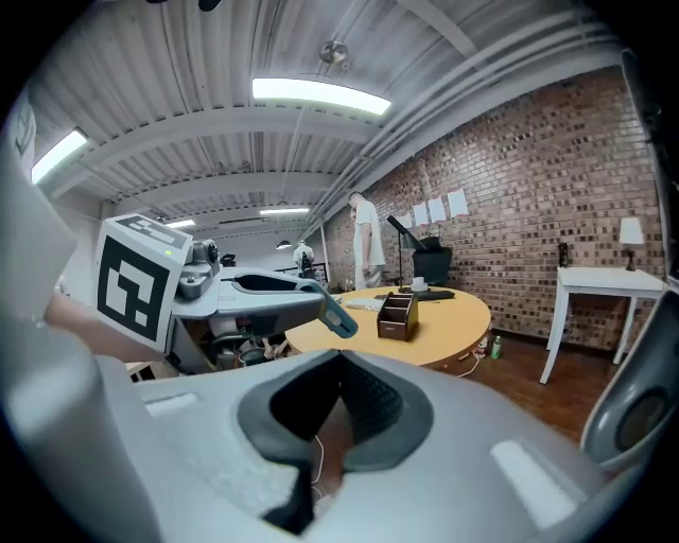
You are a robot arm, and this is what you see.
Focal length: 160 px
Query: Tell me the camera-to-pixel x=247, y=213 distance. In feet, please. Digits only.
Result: 14.4
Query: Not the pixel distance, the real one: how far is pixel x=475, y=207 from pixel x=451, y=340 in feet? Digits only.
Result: 5.7
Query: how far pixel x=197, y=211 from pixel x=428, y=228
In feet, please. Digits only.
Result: 18.7
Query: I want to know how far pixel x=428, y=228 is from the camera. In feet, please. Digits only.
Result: 6.6
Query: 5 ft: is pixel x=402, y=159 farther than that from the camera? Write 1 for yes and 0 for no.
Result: 1
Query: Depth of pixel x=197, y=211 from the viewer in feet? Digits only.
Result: 11.8
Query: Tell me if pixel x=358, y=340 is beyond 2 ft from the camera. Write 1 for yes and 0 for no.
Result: 0
